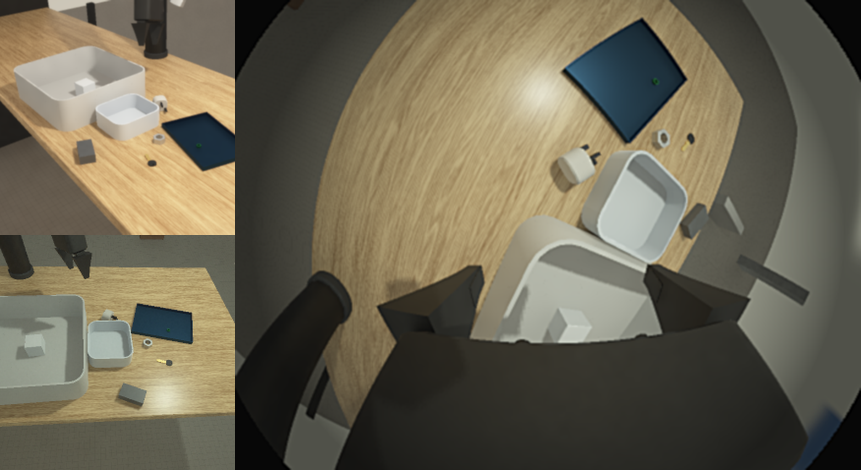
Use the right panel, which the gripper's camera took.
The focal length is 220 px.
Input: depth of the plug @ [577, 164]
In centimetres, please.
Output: Depth: 22.1 centimetres.
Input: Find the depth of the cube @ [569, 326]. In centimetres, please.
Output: The depth is 28.2 centimetres.
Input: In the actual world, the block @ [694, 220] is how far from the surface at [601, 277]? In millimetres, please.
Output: Just about 200 millimetres.
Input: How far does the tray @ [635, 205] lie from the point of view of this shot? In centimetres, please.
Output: Close to 29.9 centimetres.
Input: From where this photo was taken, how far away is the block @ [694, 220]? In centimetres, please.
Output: Looks like 32.5 centimetres.
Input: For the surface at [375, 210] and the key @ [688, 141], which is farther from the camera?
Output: The key @ [688, 141].
